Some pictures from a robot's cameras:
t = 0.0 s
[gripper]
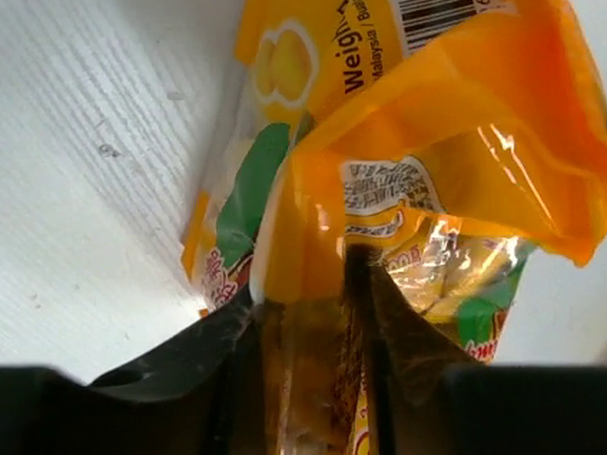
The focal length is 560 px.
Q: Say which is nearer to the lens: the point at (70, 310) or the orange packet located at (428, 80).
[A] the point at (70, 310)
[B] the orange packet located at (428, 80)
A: B
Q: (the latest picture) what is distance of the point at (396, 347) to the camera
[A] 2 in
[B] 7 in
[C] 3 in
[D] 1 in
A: C
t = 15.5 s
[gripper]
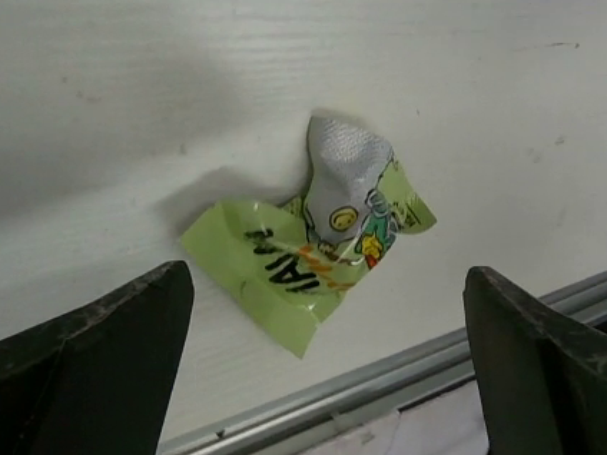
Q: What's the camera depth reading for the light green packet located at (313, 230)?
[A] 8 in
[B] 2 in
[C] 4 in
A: A
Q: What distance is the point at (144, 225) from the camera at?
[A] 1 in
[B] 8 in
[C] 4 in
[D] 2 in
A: B
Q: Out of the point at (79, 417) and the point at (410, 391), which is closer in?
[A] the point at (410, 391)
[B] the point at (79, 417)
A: B
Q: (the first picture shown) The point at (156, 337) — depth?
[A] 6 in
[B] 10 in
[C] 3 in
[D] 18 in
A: B
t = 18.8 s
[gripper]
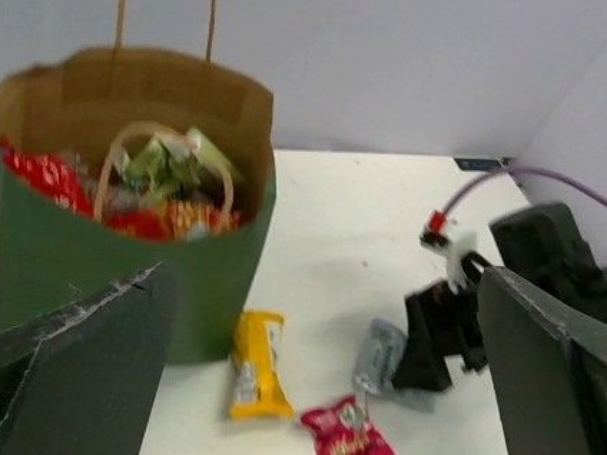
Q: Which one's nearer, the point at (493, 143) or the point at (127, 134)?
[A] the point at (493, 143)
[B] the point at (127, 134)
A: B
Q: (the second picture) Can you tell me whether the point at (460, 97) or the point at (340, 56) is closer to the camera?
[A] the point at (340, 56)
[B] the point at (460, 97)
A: A
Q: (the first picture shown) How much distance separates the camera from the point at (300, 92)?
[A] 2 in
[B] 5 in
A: B
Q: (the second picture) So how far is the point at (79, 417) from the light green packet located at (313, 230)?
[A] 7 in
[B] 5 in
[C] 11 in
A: B
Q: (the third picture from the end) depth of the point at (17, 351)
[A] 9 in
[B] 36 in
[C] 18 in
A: A
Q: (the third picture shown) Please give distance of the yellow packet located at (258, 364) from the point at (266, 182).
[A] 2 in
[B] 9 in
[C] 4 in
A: B
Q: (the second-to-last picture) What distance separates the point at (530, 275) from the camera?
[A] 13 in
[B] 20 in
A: A
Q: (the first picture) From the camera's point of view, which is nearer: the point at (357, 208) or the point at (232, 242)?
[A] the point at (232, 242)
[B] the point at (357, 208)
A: B
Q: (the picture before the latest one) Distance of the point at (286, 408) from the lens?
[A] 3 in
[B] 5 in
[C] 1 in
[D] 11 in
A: D
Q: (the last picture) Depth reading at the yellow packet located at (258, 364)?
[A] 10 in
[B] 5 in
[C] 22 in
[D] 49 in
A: C
